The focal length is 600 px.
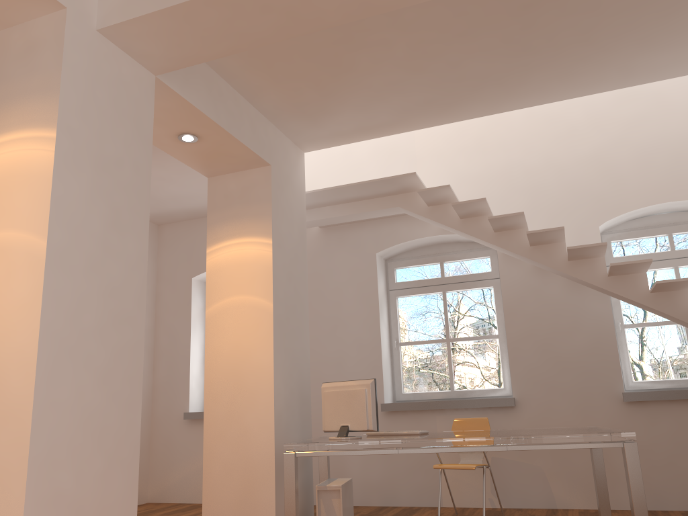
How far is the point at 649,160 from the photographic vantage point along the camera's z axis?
19.0ft

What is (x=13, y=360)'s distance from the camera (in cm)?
264

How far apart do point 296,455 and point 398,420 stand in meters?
2.30

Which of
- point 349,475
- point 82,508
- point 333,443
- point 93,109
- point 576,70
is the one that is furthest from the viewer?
point 349,475

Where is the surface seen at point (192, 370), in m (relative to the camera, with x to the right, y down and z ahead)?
(-1.83, 1.36, 7.19)

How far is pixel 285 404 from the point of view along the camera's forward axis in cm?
475

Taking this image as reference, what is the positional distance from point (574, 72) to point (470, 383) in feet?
15.2

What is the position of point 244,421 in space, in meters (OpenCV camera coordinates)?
(-0.77, 1.27, 4.63)

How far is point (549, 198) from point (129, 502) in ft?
15.7

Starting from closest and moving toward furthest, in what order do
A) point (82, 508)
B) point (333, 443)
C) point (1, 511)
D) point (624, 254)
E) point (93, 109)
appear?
point (1, 511)
point (82, 508)
point (93, 109)
point (333, 443)
point (624, 254)

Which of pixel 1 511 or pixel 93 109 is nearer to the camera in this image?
pixel 1 511

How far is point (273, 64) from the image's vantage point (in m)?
4.31

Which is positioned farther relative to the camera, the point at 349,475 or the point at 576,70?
the point at 349,475

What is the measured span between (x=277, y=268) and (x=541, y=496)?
10.6 ft

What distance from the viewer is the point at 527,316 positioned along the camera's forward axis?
19.3ft

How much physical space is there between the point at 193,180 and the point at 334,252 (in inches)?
68.4

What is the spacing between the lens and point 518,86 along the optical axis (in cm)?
474

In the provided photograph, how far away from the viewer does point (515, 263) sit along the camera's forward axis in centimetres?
605

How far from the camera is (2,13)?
3.05 m

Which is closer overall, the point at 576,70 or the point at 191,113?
the point at 191,113

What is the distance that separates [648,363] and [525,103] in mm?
4091

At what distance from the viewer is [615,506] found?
527 centimetres

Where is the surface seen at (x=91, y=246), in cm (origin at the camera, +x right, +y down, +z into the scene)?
(-126, -6, 298)
